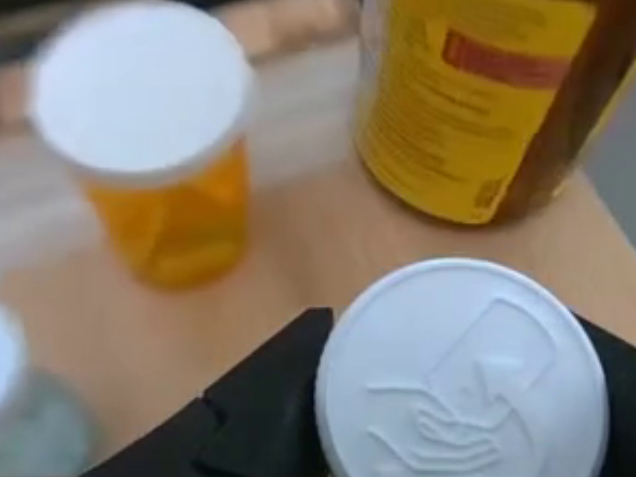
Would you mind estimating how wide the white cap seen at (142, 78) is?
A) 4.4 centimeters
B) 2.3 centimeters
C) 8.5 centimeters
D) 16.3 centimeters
A

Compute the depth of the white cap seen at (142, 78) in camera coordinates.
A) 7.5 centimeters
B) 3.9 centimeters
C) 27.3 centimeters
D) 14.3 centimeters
D

